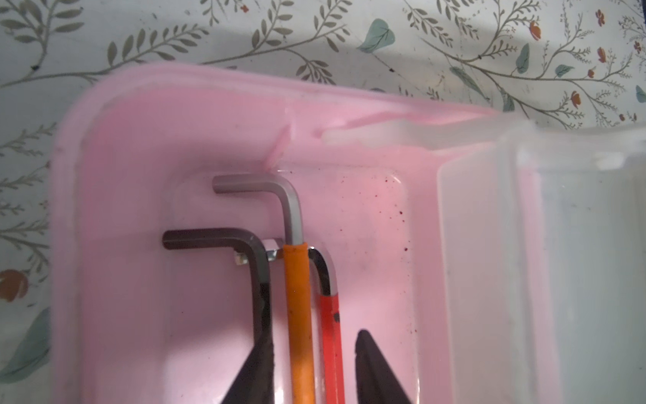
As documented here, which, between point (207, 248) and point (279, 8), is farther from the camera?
point (279, 8)

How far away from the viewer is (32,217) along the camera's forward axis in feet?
0.33

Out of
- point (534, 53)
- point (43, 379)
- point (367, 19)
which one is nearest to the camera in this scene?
point (43, 379)

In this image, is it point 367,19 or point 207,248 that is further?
point 367,19

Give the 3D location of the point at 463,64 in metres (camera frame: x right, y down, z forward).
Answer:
(0.107, -0.099, 0.201)

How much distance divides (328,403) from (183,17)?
0.20m

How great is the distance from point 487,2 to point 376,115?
0.22m

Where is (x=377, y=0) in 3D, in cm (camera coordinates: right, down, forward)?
(3.6, -12.8, 17.5)

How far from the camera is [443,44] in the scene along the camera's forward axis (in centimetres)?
19.5

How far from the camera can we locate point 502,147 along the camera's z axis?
0.06 meters

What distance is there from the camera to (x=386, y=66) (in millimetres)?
174

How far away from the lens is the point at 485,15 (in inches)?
8.46

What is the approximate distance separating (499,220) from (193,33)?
15.3 cm

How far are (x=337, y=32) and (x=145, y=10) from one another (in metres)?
0.10

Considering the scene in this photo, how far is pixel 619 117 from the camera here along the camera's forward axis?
11.11 inches

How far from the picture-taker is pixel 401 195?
167mm

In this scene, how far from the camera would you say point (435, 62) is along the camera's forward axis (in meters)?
0.19

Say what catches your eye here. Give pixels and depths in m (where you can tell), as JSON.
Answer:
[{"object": "pink box", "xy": [123, 206]}, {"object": "orange hex key", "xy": [299, 327], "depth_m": 0.117}]
